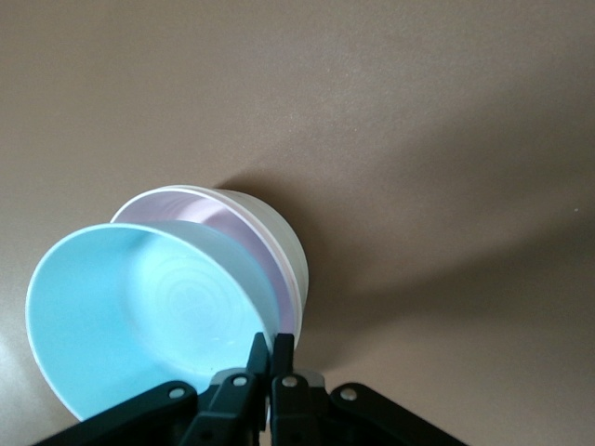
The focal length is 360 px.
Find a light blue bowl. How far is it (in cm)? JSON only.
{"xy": [137, 307], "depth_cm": 19.8}
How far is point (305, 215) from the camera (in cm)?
21.0
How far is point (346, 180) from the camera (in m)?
0.197
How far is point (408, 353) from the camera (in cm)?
20.9
